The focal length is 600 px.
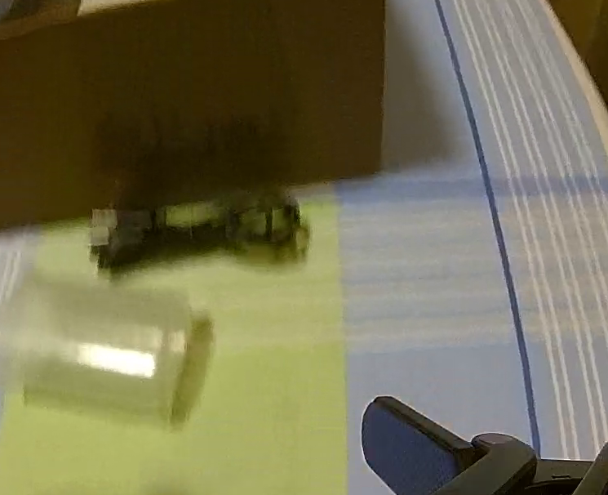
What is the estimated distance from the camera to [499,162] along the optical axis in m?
0.297

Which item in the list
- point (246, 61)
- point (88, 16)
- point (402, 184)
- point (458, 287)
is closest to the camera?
point (88, 16)

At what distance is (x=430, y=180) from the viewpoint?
292 mm

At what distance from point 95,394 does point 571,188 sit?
242mm

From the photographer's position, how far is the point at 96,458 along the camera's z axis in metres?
0.226

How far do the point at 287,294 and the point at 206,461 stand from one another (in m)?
0.079

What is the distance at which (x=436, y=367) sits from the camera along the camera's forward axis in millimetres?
243

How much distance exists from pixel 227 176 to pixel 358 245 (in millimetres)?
67

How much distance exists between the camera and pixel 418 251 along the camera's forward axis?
27.2 cm

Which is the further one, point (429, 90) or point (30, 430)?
point (429, 90)

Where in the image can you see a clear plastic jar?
(113, 360)

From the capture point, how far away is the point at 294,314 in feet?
0.850

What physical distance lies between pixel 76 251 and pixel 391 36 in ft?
0.717

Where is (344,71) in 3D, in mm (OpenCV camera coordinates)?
(18, -68, 233)

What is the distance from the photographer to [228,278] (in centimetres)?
27.0

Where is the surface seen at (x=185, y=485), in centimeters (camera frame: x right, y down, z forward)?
(-4.3, 9.1, 22.0)

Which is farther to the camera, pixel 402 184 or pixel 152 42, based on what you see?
pixel 402 184

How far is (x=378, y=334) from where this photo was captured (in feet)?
0.828
